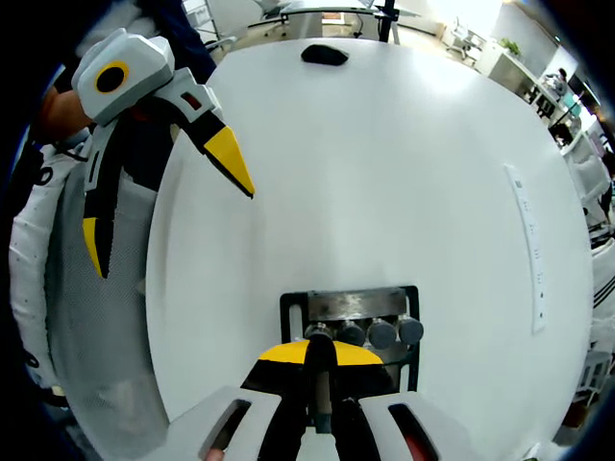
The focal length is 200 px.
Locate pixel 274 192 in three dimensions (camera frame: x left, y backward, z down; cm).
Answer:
(4.7, -22.1, -6.0)

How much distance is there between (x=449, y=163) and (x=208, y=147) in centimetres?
28.8

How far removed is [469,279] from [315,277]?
0.184 m

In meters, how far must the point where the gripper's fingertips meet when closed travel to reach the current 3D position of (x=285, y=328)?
0.070

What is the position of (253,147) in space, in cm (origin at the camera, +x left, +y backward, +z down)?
(8.3, -23.8, -13.0)

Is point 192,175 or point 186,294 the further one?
point 192,175

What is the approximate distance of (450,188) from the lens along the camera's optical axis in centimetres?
21.8

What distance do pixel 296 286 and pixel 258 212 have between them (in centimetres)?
9.1

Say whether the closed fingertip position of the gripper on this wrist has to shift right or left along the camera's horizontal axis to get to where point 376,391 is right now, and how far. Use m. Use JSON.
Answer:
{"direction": "right", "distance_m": 0.017}

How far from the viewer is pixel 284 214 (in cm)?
21.5

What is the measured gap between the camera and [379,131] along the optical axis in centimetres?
24.0

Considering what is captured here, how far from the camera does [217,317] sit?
19.2 centimetres

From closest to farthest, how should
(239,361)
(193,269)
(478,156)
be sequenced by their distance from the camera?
(239,361) → (193,269) → (478,156)

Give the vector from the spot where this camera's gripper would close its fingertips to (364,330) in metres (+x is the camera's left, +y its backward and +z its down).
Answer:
(-0.032, -0.014, 0.002)

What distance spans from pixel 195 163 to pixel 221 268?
0.162 m

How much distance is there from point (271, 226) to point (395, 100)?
287 millimetres

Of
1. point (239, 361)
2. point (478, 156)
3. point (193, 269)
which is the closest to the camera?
point (239, 361)

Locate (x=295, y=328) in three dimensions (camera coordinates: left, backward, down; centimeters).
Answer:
(2.0, -18.6, 8.1)

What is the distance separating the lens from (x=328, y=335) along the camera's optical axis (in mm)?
122

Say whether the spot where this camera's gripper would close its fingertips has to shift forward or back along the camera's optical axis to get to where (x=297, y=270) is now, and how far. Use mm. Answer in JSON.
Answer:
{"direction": "forward", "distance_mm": 76}

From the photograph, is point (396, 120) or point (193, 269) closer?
point (193, 269)

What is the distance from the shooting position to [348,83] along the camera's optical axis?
269 millimetres

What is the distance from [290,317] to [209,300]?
9.4 cm

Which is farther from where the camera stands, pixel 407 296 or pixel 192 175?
pixel 192 175

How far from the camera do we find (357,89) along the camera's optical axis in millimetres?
263

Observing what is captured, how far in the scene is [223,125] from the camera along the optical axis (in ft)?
0.347

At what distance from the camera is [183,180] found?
0.233m
